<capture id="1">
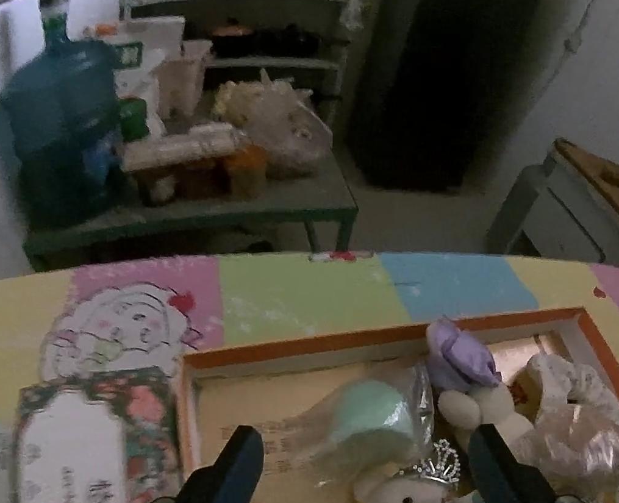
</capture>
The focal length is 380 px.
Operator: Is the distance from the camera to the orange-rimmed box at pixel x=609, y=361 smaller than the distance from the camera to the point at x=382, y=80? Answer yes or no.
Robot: Yes.
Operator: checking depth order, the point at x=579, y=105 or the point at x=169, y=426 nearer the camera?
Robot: Of the point at x=579, y=105 and the point at x=169, y=426, nearest the camera position is the point at x=169, y=426.
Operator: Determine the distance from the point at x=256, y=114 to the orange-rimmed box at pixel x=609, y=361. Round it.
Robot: The real-world distance between the point at x=256, y=114 and the orange-rimmed box at pixel x=609, y=361 is approximately 34 inches.
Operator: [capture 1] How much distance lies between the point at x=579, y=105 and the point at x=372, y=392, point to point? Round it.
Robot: The 3D distance between the point at x=579, y=105 and the point at x=372, y=392 comes to 69 inches.
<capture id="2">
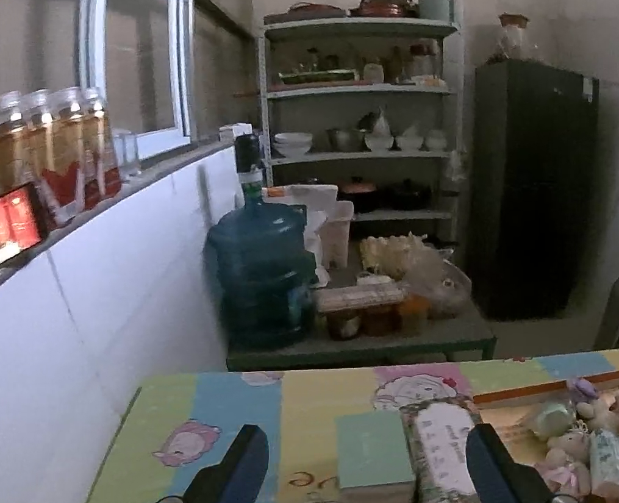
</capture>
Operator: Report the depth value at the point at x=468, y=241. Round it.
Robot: The distance from the camera to the point at x=468, y=241 is 85 inches.
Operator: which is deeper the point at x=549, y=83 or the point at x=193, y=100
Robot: Comparing the point at x=193, y=100 and the point at x=549, y=83, the more distant object is the point at x=549, y=83.
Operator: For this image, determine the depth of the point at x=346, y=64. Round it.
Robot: The image puts the point at x=346, y=64 at a depth of 78 inches.
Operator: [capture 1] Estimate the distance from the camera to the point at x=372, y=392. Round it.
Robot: The camera depth at the point at x=372, y=392 is 6 inches.
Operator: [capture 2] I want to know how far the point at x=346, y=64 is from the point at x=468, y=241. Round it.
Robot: A string stretched from the point at x=346, y=64 to the point at x=468, y=241 would measure 51 inches.
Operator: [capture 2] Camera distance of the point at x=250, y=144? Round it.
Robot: The point at x=250, y=144 lies at roughly 37 inches from the camera.
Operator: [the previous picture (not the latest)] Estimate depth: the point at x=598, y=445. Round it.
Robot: The distance between the lens and the point at x=598, y=445 is 4 inches.
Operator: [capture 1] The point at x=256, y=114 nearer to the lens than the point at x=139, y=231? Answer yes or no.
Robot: No.
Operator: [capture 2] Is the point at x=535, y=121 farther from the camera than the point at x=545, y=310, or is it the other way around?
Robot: As for the point at x=535, y=121 and the point at x=545, y=310, the farther away is the point at x=545, y=310.
